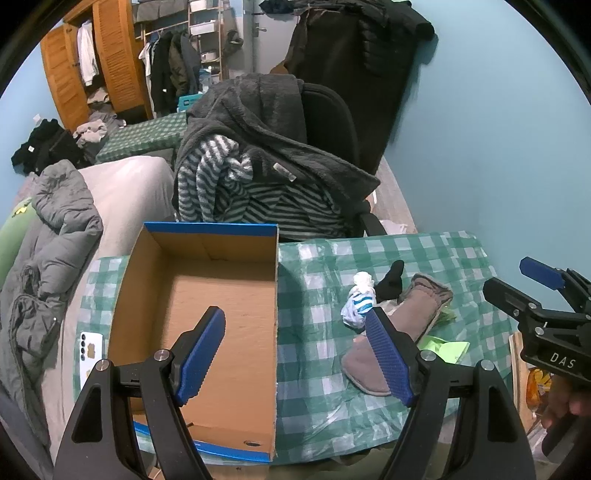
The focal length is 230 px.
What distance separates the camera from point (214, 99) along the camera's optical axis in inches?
16.49

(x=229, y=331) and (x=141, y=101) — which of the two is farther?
(x=141, y=101)

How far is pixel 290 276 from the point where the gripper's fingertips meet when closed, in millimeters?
266

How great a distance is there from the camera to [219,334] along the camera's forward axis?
103 millimetres

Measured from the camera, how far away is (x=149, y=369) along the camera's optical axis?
0.202 feet

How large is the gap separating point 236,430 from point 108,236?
0.864m

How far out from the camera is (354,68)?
680mm

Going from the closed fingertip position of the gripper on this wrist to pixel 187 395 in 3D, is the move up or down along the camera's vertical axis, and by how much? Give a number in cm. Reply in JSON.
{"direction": "down", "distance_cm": 1.8}

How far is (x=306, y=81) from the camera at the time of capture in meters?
0.754

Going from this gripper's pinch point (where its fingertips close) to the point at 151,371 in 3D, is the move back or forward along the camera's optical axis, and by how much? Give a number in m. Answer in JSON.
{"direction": "back", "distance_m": 0.070}

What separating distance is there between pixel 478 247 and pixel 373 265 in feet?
1.106

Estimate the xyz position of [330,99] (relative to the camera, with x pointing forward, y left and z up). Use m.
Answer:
(0.452, -0.085, 0.358)

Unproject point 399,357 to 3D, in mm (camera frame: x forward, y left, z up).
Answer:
(72, -40, -41)

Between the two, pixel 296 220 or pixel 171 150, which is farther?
pixel 171 150

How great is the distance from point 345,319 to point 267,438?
226 millimetres

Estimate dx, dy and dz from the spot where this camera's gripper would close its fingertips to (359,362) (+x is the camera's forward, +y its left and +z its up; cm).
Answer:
(15.3, -9.3, -12.7)

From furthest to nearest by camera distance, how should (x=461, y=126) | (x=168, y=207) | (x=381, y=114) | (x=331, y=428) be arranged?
1. (x=168, y=207)
2. (x=381, y=114)
3. (x=461, y=126)
4. (x=331, y=428)

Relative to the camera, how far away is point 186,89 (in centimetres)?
142.0

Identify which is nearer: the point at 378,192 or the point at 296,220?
the point at 296,220

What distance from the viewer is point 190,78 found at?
4.414ft

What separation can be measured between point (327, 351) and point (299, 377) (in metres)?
0.061

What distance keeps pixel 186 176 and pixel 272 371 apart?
1.406ft

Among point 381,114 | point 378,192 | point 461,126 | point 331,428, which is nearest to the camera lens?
point 331,428

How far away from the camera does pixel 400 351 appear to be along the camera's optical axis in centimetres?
7.5

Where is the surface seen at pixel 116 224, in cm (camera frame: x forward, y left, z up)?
(72.8, 74.3, 10.3)

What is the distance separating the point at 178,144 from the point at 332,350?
150.1cm

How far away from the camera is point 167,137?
119.7 centimetres
